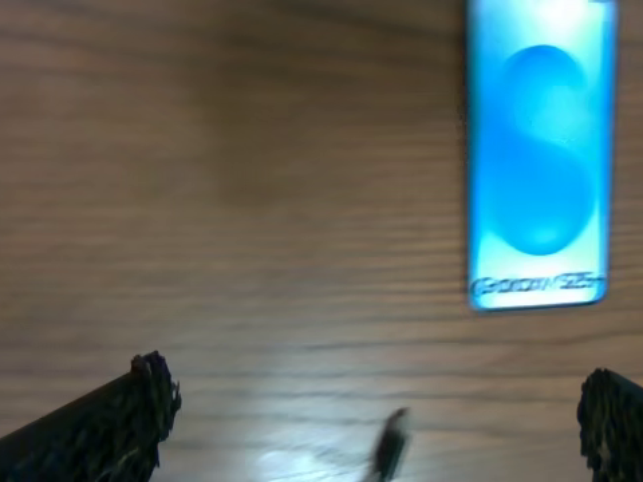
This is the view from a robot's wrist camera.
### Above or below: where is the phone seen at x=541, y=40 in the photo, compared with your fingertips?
above

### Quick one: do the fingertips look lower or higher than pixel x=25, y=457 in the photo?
higher

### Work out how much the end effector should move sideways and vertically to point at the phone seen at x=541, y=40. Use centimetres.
right by 7.9, up by 6.8

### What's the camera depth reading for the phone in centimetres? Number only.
20.5

